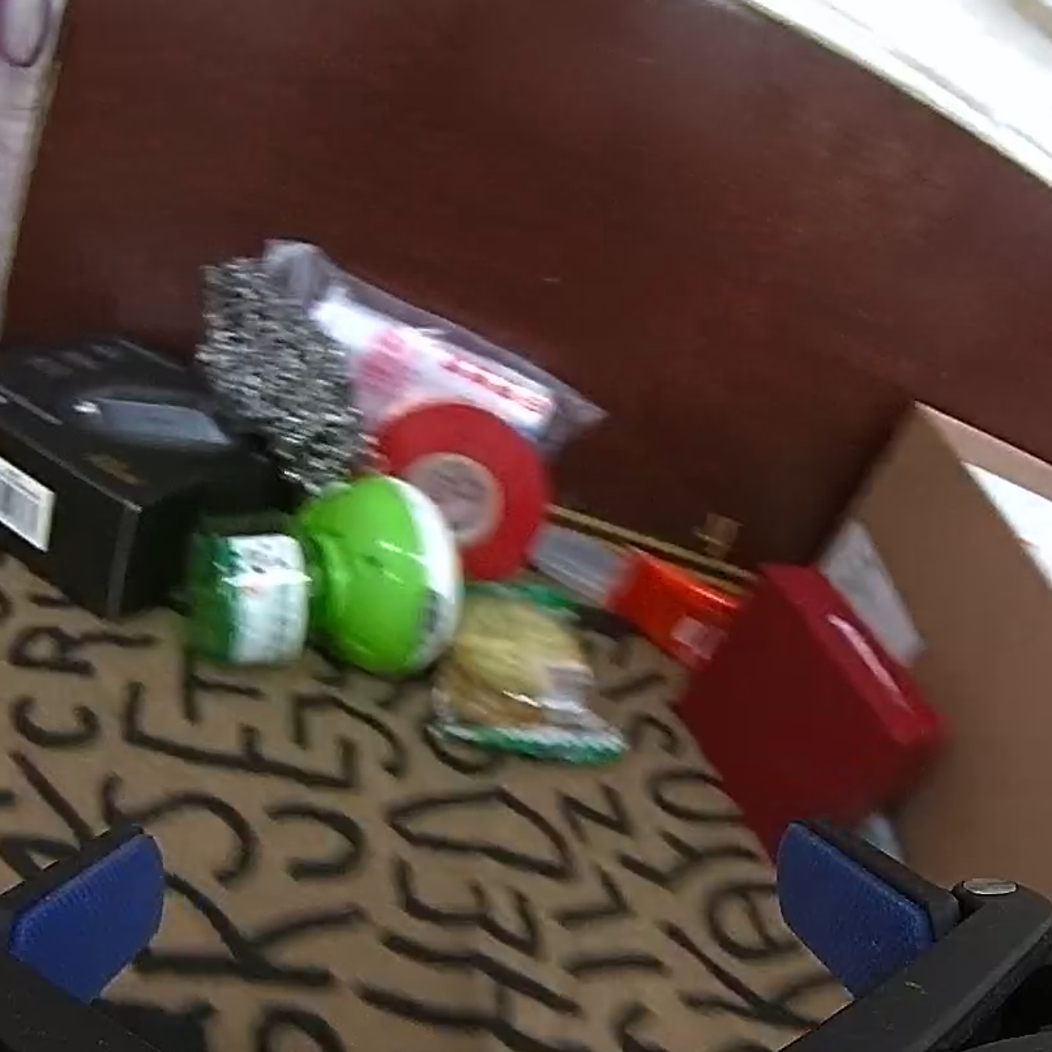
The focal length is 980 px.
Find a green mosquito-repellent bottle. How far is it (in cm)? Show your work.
Location: (366, 574)
Opposite edges: (192, 561), (460, 582)
Span in the image = sqrt((460 - 192)^2 + (582 - 561)^2) = 269 px
Physical span: about 7.9 cm
Depth = focal length * physical span / span in the image = 980 * 7.9 / 269 = 28.8 cm
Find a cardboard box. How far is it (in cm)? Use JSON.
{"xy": [1047, 786], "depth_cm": 25.6}
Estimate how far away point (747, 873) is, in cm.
30.0
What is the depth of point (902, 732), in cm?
27.3
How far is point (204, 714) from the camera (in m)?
0.268
